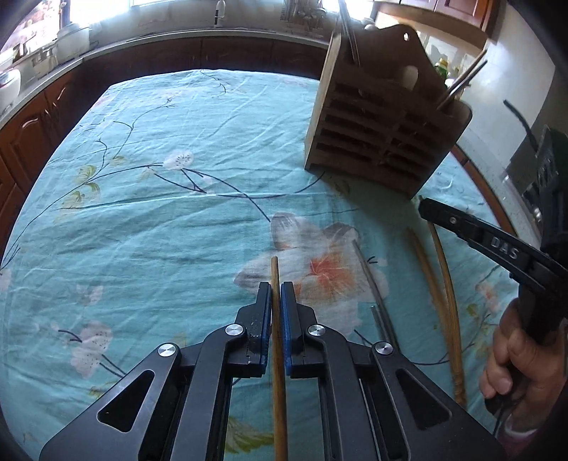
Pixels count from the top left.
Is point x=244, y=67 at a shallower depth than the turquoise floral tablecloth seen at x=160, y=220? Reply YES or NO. NO.
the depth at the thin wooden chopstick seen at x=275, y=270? 14.2cm.
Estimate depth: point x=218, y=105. Close to 26.6cm.
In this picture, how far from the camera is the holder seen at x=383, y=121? Roughly 15.6cm.
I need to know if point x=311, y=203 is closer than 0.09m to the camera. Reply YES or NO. NO.
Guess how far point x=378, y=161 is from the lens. Its depth is about 19.3cm.
